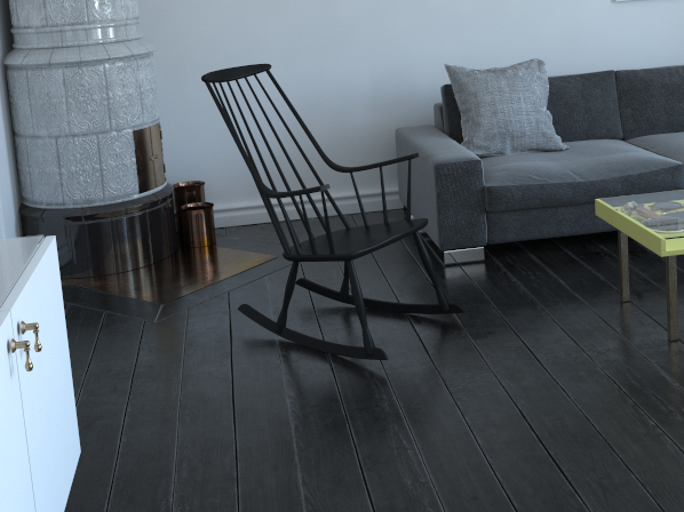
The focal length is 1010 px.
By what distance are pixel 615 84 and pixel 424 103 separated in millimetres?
1042

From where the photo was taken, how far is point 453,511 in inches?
105

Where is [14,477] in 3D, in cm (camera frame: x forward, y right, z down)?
(209, -64, 43)

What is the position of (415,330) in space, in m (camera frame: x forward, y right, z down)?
(3.89, 0.28, 0.28)

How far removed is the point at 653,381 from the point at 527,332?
23.2 inches

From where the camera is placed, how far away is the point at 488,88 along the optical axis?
4.94 m

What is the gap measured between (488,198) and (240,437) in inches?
72.2

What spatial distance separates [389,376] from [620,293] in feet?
3.58

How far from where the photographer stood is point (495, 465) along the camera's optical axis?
2.86 m

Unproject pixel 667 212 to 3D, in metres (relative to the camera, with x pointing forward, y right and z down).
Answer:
(11.66, 3.79, -0.51)

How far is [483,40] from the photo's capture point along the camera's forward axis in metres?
5.49

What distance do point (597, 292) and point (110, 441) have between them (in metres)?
2.01

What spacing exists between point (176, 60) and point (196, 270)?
1219 millimetres

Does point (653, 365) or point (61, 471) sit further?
point (653, 365)

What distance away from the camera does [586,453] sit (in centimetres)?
289

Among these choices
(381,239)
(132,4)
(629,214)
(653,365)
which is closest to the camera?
(653,365)

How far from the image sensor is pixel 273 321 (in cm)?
392

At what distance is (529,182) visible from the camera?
14.9 ft

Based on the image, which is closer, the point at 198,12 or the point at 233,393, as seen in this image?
the point at 233,393

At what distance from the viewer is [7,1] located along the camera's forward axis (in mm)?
4971

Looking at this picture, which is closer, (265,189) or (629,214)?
(265,189)

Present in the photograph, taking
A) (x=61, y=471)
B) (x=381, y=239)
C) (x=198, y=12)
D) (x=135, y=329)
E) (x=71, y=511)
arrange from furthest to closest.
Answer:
(x=198, y=12), (x=135, y=329), (x=381, y=239), (x=71, y=511), (x=61, y=471)

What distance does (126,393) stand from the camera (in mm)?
3536
